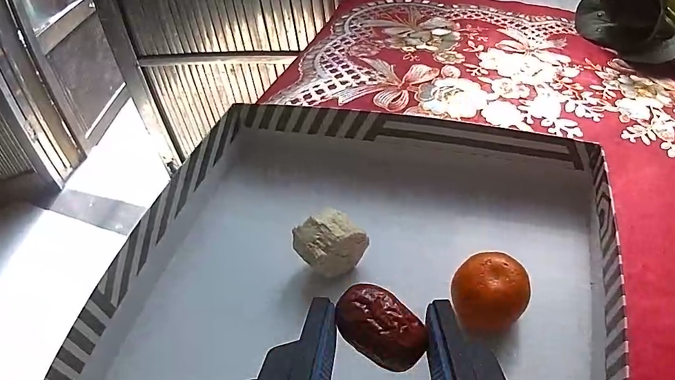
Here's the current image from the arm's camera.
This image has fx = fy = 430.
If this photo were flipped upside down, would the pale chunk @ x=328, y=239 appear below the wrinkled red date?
yes
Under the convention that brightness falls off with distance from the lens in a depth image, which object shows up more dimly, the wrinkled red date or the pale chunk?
the pale chunk
